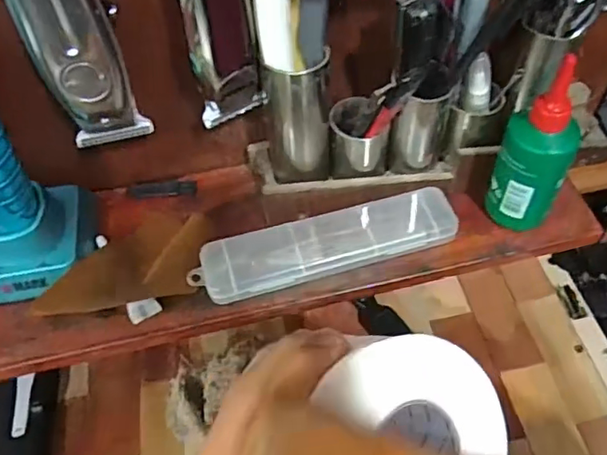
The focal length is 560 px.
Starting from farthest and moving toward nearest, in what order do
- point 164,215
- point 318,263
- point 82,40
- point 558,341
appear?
point 558,341 > point 164,215 > point 318,263 > point 82,40

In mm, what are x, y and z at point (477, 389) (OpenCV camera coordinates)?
(75, 69, 236)

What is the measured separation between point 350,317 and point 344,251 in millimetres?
129

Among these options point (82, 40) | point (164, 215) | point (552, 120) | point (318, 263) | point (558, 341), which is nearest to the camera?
point (82, 40)

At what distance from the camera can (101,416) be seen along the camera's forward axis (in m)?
0.42

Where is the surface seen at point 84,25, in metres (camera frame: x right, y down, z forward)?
(-0.100, -0.092, 0.263)

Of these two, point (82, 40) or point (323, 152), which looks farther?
point (323, 152)

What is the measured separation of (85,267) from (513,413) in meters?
0.31

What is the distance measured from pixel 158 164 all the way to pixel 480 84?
0.21 meters

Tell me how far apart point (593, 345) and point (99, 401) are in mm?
462

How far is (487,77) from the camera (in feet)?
1.05

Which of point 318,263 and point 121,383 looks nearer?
point 318,263

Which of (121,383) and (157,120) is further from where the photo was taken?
(121,383)

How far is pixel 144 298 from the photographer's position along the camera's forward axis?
33.6cm

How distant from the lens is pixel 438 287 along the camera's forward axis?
470 millimetres

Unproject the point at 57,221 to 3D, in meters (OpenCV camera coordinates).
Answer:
(-0.150, -0.004, 0.354)

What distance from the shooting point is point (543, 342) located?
0.43 m

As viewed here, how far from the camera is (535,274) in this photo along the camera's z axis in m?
0.47

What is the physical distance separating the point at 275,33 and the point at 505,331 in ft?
0.98

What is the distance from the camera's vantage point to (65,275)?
33.6 centimetres

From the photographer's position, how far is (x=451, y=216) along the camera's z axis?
35.1 centimetres

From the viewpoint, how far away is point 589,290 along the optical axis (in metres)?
0.60

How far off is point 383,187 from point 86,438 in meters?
0.28
